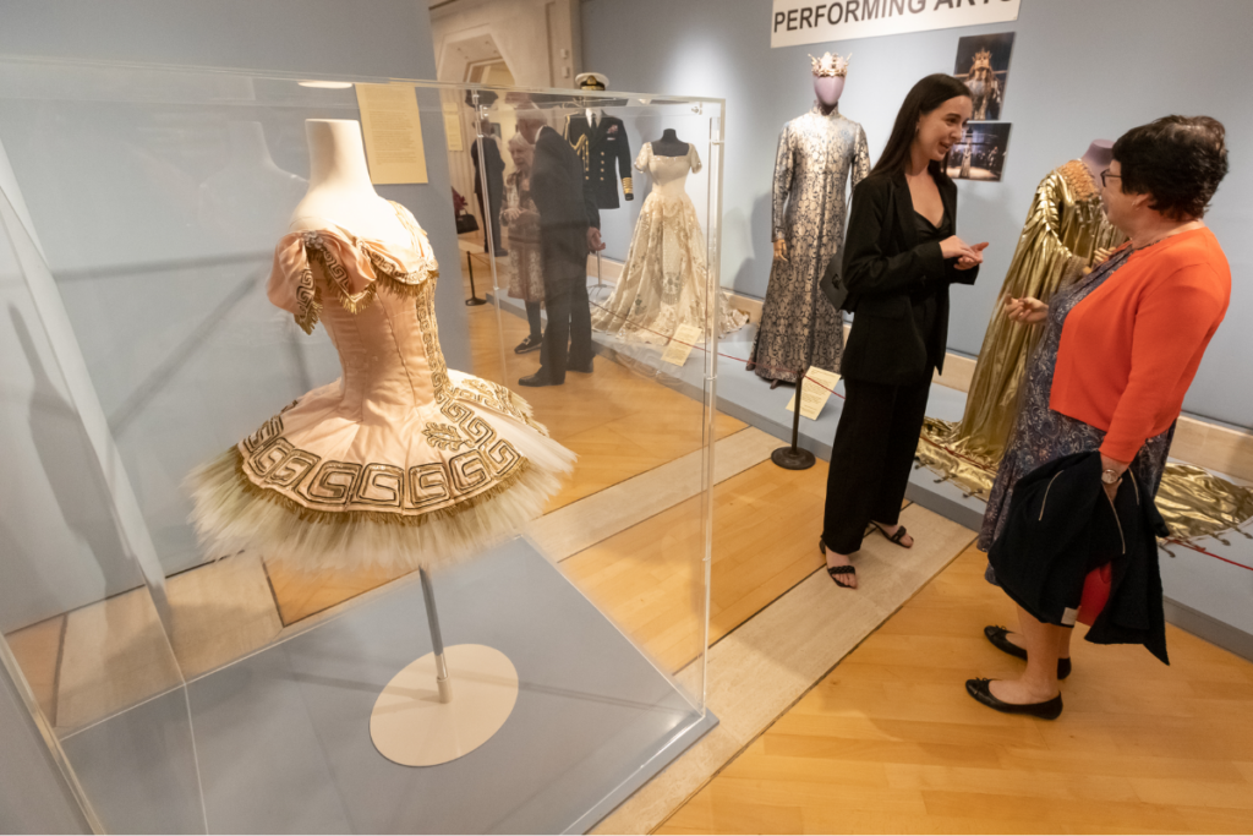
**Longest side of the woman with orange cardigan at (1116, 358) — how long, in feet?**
About 4.7 ft.

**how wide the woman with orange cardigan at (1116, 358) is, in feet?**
About 1.5 ft.

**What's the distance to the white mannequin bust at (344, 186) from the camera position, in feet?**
About 5.3 ft.

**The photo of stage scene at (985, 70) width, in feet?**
About 0.9 ft.

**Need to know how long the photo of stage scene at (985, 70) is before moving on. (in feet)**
About 1.3 ft.

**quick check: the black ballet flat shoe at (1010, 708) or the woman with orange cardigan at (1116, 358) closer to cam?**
The woman with orange cardigan.

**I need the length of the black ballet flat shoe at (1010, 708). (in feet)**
About 0.9 ft.

